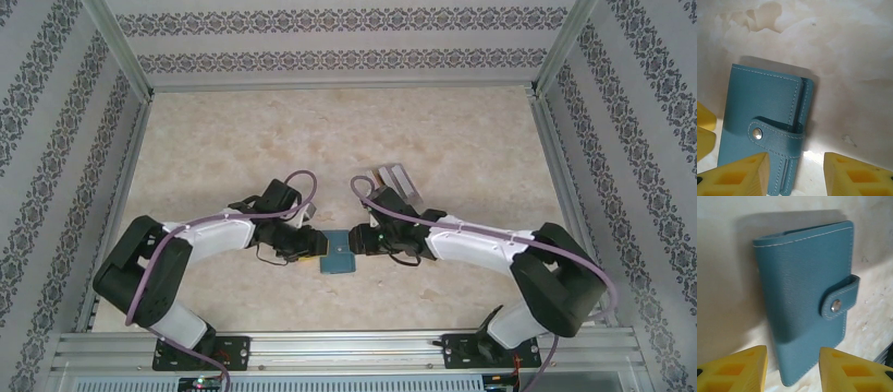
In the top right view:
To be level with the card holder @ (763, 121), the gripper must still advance 42 mm.
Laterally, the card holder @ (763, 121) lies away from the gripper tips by 27 mm left.
